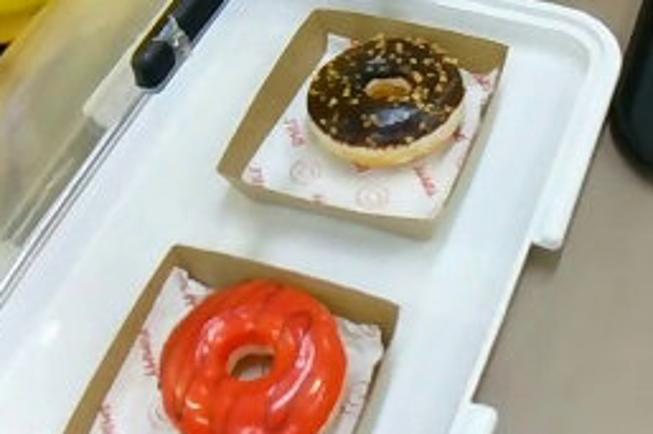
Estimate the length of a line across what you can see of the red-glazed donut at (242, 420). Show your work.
Real size ≈ 8.9 cm
Edge pixels: (161, 370), (344, 370)
Size in the image = 344 − 161 = 183 px
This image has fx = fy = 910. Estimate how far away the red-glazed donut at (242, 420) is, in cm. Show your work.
Depth = focal length × real size / size in the image = 910 × 8.9 / 183 = 44.3 cm
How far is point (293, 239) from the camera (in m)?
0.508
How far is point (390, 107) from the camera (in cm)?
52.6
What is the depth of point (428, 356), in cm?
46.0
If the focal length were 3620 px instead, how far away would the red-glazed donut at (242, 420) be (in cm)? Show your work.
Depth = focal length × real size / size in the image = 3620 × 8.9 / 183 = 176.1 cm
